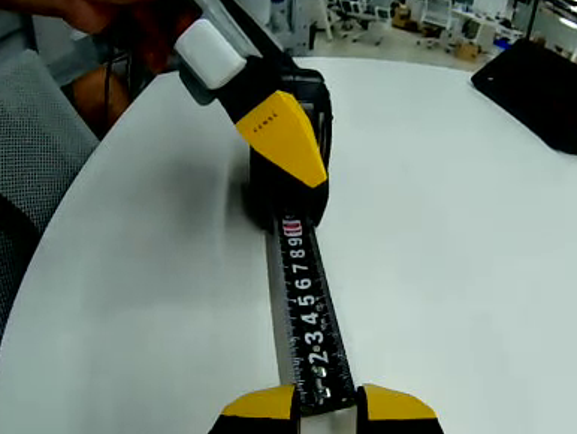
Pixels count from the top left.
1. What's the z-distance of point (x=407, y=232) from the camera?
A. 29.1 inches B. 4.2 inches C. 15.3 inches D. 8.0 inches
D
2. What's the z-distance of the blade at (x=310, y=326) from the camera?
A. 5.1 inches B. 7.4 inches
A
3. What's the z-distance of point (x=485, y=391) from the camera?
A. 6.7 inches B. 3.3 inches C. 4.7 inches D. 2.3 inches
C
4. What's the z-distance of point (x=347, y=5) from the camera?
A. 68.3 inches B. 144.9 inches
B
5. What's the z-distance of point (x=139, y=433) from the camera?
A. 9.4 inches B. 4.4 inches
B
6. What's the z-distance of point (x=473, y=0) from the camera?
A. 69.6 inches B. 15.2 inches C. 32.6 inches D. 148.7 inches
D
